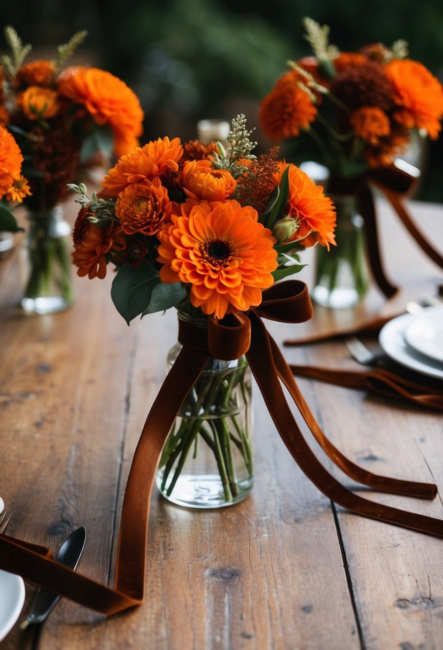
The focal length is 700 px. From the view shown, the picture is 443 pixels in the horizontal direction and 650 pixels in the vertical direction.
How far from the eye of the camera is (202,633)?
2.12 feet

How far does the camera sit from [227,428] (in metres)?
0.81

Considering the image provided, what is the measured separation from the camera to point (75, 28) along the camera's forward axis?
16.8 ft

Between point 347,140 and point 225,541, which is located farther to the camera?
point 347,140

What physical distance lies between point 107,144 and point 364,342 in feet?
1.87

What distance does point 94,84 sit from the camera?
1172 millimetres

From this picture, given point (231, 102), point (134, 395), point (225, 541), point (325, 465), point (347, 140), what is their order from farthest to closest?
1. point (231, 102)
2. point (347, 140)
3. point (134, 395)
4. point (325, 465)
5. point (225, 541)

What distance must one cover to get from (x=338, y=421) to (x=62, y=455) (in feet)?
1.27

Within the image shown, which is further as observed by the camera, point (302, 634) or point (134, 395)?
point (134, 395)

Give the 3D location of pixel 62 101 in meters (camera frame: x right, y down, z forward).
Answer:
(-0.27, -0.38, 1.21)

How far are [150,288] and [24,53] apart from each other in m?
0.68

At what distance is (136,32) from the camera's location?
461cm

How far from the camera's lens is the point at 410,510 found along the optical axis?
32.4 inches

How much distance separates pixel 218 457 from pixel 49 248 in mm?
682

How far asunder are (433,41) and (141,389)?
3.57 meters

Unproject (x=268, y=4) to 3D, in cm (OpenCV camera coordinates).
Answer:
(31, -212, 464)

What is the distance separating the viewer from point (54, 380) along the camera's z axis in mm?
1128

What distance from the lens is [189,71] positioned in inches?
174

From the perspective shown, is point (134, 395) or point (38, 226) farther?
point (38, 226)

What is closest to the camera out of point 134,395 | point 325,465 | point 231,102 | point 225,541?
point 225,541

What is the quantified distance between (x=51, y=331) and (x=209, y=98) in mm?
3360

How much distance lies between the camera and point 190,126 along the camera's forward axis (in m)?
4.48

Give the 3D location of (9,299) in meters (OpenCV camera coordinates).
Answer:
(-0.43, -0.05, 1.41)
